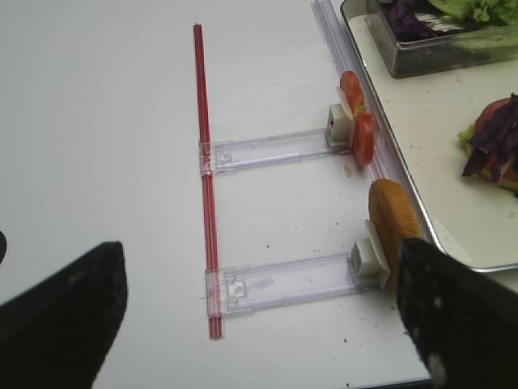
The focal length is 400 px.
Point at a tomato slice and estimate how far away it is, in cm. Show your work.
Location: (366, 123)
Endpoints: (362, 166), (365, 113)
Size in pixels = sqrt((365 - 362)^2 + (166 - 113)^2) = 53 px
Physical size: about 4.8 cm
Distance from the camera = focal length * physical size / size in pixels = 400 * 4.8 / 53 = 36.2 cm
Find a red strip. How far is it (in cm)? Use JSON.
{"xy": [207, 180], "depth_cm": 39.5}
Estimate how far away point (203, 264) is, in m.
0.347
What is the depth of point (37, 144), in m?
0.440
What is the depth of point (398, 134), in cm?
40.5
